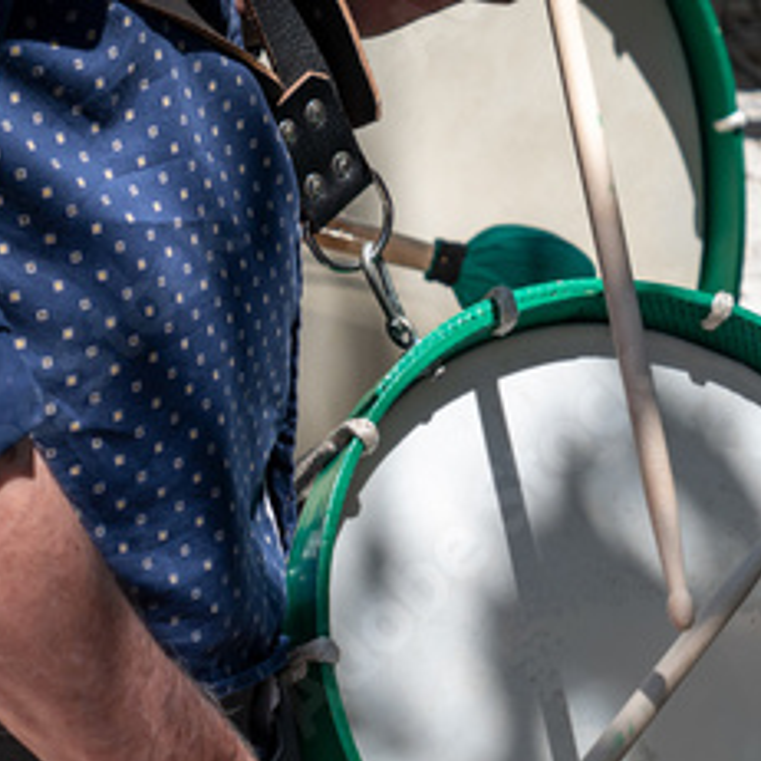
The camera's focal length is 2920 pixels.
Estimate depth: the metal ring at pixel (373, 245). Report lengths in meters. About 1.622 m.
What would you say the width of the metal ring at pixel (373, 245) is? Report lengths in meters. About 0.052 m.
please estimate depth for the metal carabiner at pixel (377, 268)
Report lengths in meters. 1.618 m or so.
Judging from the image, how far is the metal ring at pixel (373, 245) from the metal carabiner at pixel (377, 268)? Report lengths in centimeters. Straight line: 1.4 cm.
